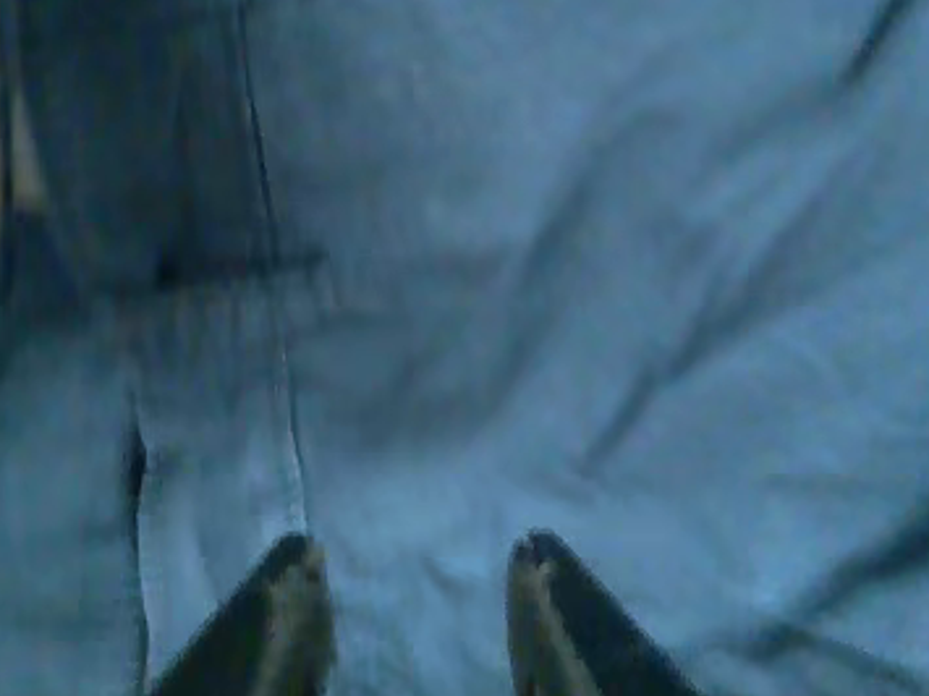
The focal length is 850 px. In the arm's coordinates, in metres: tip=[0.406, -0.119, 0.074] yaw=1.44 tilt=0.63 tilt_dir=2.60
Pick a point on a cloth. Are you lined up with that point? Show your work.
Cloth: pixel (637, 200)
Where the gripper would land, going straight down: (300, 485)
Offset right in the image ~ 0.076 m
Offset up in the image ~ 0.064 m
Image right, in the arm's axes = (cos(yaw), sin(yaw)) = (cos(1.44), sin(1.44)) = (0.130, 0.991)
Image up, in the arm's axes = (-sin(yaw), cos(yaw)) = (-0.991, 0.130)
Move = offset right * image right + offset up * image up = 0.076 * (0.130, 0.991) + 0.064 * (-0.991, 0.130) = (-0.054, 0.084) m
New position = tip + move = (0.406, -0.119) + (-0.054, 0.084) = (0.352, -0.035) m
Distance to move = sqrt((-0.054)**2 + 0.084**2) = 0.100 m
Lined up (within 0.02 m)? 0.100 >= 0.02, so no
